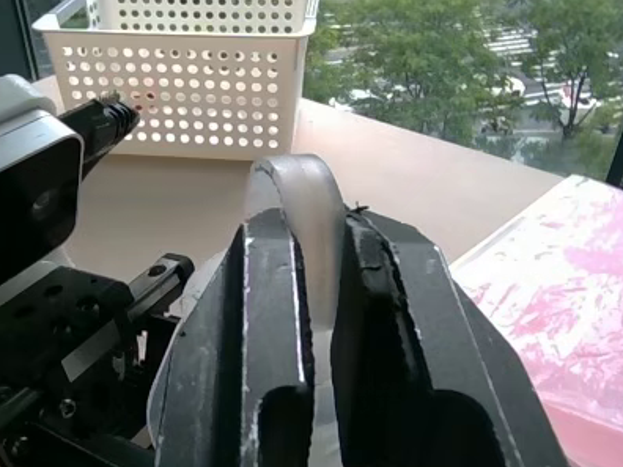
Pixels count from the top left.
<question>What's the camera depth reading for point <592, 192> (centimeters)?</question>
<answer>46.7 cm</answer>
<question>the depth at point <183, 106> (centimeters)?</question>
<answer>53.9 cm</answer>
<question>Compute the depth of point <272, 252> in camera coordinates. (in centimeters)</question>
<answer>8.0 cm</answer>
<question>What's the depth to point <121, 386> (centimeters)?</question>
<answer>17.5 cm</answer>
